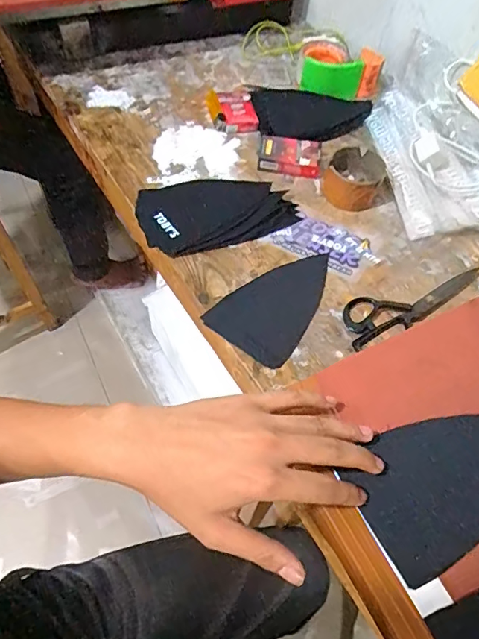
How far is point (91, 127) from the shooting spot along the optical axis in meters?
0.78

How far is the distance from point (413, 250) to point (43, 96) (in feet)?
2.31

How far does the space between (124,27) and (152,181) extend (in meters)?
0.31

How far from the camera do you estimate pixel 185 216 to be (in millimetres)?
684

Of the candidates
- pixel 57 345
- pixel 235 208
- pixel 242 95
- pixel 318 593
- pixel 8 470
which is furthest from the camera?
pixel 57 345

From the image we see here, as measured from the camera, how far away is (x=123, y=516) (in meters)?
1.13

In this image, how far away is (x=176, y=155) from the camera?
75.0cm

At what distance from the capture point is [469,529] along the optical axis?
1.107ft

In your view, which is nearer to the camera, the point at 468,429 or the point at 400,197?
the point at 468,429

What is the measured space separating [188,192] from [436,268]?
1.198 feet

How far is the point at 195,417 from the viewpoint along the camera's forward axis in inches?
12.58

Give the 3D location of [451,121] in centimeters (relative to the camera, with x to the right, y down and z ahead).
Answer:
(34.6, -31.9, 80.4)

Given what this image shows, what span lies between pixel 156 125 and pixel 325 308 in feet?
1.39

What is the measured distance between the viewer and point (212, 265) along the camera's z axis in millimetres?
633

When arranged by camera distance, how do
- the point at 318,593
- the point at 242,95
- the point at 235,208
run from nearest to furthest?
the point at 318,593 → the point at 235,208 → the point at 242,95

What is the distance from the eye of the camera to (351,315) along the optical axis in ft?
1.99

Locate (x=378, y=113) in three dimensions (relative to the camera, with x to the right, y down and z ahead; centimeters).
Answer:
(22.5, -33.0, 80.0)

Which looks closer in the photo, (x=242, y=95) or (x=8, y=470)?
(x=8, y=470)

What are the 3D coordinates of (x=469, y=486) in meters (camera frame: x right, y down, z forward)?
(0.174, 0.126, 0.355)

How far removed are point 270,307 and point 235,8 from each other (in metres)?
0.62

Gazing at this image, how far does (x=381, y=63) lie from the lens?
31.69 inches

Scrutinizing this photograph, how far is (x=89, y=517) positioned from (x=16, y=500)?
0.18 m

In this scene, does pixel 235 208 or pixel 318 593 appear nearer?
pixel 318 593
